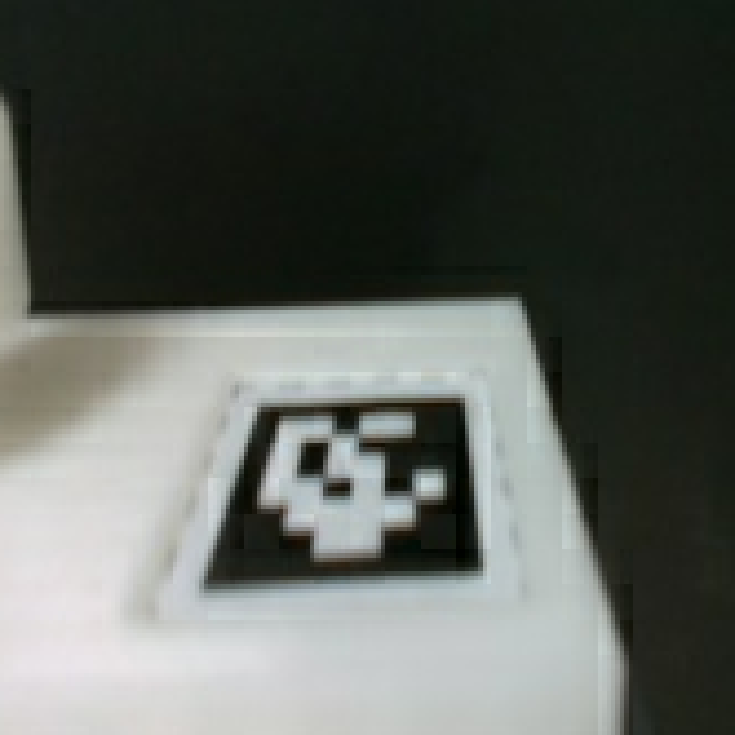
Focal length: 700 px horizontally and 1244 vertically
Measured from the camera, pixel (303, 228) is 13.3 cm away.
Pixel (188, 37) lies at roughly 12.8 cm from the camera.
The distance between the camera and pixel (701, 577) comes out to 14.2 cm.
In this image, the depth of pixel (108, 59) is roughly 13.0 cm.
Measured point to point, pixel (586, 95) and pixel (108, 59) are 8.6 cm apart.
